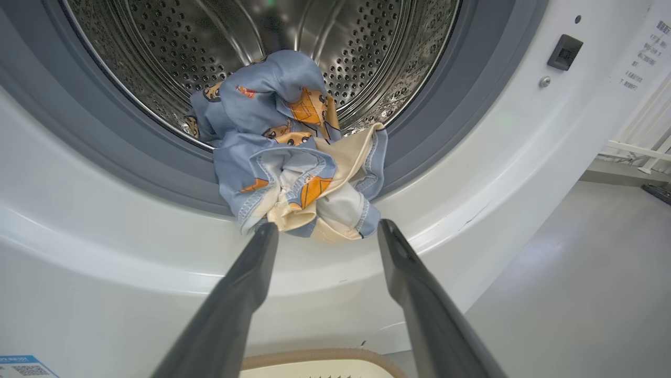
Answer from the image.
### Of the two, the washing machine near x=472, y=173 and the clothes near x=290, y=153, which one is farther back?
the washing machine

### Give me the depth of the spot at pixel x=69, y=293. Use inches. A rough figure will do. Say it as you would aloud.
seven inches

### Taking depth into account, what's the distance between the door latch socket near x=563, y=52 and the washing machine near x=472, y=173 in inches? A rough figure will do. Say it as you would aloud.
four inches

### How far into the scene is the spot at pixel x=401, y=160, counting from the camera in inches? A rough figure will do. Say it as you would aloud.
eight inches

